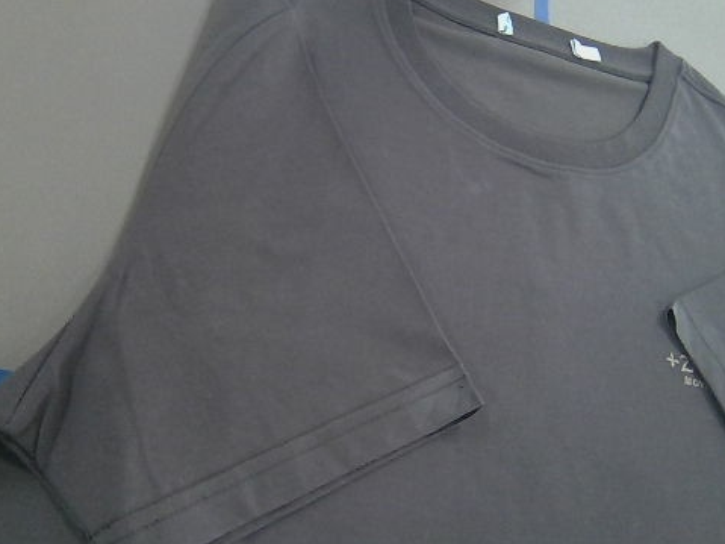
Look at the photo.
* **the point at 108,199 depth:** 30.1 cm
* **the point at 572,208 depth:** 38.6 cm
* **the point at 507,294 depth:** 35.0 cm
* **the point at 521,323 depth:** 34.6 cm
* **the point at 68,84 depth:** 31.5 cm
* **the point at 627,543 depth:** 32.0 cm
